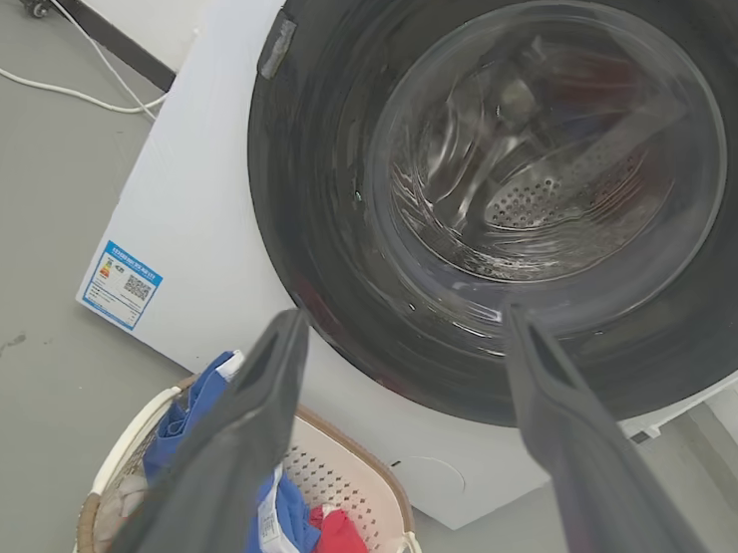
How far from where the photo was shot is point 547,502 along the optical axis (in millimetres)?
902

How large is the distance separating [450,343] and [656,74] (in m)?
0.30

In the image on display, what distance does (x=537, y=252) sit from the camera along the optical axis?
49.5cm

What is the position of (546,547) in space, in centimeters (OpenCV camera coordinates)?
(31.5, 49.0, 83.5)

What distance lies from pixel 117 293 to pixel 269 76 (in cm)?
34.9

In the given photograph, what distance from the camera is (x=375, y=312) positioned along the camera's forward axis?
0.49 meters

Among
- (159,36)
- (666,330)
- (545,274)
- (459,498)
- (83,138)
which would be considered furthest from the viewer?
(159,36)

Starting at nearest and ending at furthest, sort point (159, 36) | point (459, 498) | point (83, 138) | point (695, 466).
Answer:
point (459, 498) < point (83, 138) < point (159, 36) < point (695, 466)

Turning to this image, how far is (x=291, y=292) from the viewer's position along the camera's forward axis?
0.49 m

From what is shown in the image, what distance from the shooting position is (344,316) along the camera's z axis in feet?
1.62

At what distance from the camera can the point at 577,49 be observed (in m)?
0.37

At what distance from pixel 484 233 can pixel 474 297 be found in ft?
0.24

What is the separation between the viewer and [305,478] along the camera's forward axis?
0.60m

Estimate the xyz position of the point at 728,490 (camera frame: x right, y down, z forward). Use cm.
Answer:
(120.5, 72.5, 148.4)

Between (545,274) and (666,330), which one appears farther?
(545,274)

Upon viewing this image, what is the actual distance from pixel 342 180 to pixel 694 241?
31.6 cm

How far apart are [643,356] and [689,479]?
127.4 centimetres

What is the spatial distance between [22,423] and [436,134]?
51.4cm

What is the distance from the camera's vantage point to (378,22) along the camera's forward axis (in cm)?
36.5

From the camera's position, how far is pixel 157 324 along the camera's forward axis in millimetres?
617

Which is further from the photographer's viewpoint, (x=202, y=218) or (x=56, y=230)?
(x=56, y=230)

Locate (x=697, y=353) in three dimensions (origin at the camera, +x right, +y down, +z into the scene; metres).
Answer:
(0.303, 0.071, 0.419)

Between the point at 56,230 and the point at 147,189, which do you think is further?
the point at 56,230
